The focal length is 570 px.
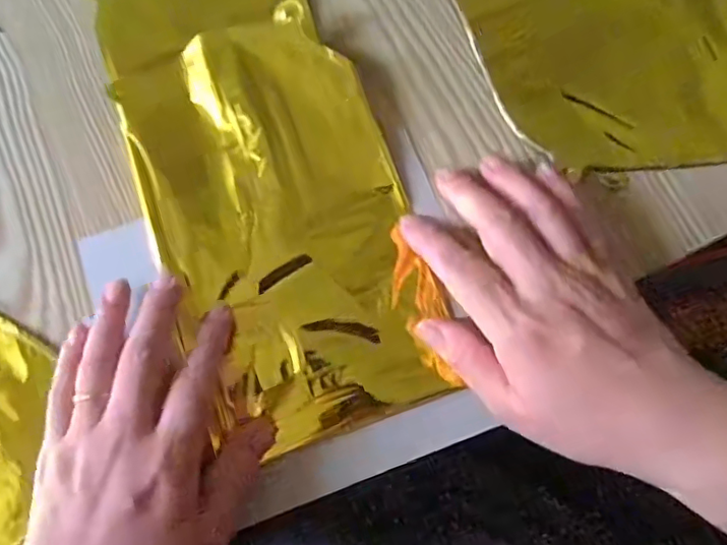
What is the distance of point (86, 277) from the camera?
287 mm

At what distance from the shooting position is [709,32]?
1.294ft

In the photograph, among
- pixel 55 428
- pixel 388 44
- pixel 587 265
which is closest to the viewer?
pixel 55 428

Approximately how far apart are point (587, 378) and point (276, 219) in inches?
6.38

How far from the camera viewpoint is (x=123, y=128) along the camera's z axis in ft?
0.983

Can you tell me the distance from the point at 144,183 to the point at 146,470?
14.7cm

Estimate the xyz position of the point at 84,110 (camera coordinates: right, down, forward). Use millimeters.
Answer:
(-160, -93, 304)

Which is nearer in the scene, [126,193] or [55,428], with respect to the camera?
[55,428]

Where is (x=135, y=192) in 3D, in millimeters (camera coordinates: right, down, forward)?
(-124, -43, 296)

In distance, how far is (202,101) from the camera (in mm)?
308

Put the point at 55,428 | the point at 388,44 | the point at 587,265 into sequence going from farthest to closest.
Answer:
the point at 388,44 > the point at 587,265 > the point at 55,428

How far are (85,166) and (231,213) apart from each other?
0.288 feet

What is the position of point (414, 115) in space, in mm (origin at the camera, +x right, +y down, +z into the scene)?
(28, -90, 330)

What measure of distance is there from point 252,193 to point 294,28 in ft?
0.315

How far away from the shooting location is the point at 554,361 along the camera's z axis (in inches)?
10.47

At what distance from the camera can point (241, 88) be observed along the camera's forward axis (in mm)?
309

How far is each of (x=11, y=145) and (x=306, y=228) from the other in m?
0.175

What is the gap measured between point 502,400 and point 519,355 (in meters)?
0.023

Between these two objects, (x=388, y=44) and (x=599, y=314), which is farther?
(x=388, y=44)

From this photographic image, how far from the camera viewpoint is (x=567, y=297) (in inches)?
10.62

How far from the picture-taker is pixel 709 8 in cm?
38.9

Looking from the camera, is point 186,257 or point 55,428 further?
point 186,257

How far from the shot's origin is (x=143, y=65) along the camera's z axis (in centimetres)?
30.8
